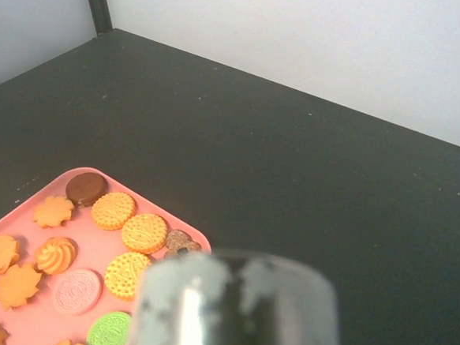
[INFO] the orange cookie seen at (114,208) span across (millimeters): 48
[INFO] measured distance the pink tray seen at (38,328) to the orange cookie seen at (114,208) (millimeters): 133
